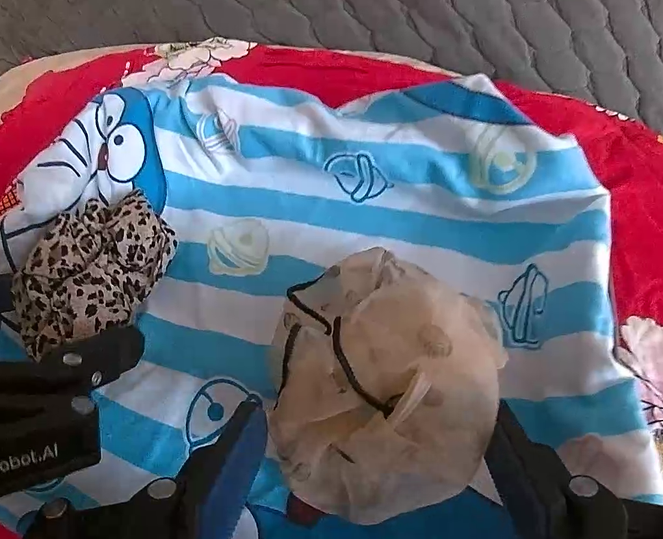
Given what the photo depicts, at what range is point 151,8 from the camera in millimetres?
373

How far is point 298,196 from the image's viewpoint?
0.219m

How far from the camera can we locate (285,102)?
0.213 meters

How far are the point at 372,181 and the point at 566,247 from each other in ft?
0.333

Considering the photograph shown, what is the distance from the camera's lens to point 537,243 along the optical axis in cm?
17.1

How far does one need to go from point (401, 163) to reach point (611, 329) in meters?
0.123

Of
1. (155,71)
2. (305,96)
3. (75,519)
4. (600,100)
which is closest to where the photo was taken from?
(75,519)

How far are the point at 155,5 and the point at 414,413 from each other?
0.510 metres

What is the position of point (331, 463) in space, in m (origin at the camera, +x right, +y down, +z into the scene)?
(-0.001, 0.058, 0.110)

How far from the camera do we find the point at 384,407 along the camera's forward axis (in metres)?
0.103

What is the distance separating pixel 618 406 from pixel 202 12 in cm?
50.5

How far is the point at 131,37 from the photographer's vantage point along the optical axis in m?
0.403

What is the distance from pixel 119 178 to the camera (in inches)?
8.46

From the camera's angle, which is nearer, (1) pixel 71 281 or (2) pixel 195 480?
(2) pixel 195 480

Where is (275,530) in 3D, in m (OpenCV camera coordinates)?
(-0.023, 0.096, 0.124)

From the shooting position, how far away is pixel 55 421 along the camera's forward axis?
8.5 centimetres

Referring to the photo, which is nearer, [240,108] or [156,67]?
[240,108]
